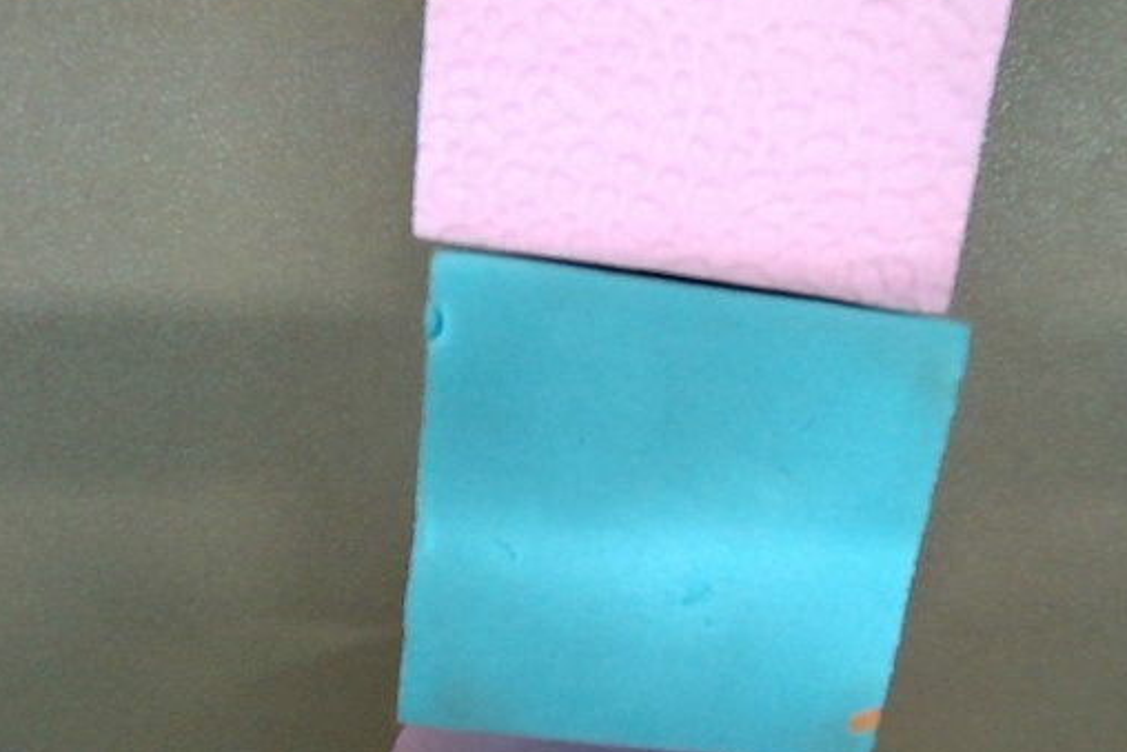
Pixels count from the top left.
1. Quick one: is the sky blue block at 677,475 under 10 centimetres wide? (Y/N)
Y.
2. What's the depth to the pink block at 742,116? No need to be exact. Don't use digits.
Nine centimetres.
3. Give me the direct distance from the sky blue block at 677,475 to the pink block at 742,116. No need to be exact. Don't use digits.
Four centimetres.
